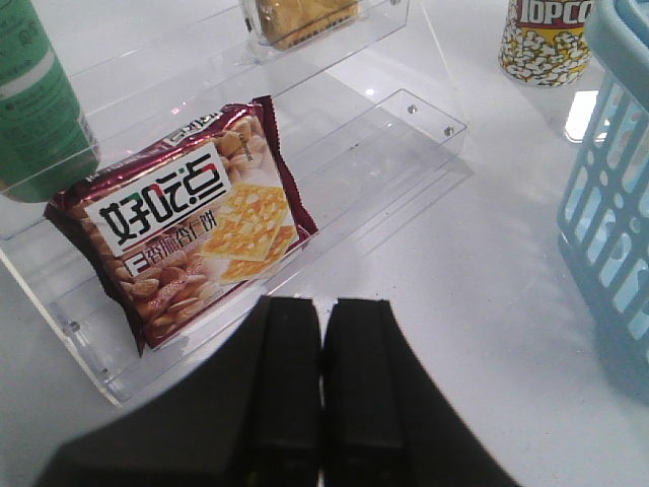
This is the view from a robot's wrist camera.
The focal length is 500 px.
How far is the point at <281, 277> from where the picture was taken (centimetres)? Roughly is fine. The camera is 38 centimetres from the point at <281, 277>.
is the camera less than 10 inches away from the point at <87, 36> No.
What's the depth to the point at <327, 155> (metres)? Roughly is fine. The point at <327, 155> sits about 0.47 metres away.
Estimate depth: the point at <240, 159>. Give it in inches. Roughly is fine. The depth is 12 inches.
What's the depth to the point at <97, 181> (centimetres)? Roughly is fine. The depth is 27 centimetres.
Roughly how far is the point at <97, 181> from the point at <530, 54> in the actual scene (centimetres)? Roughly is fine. The distance is about 42 centimetres.
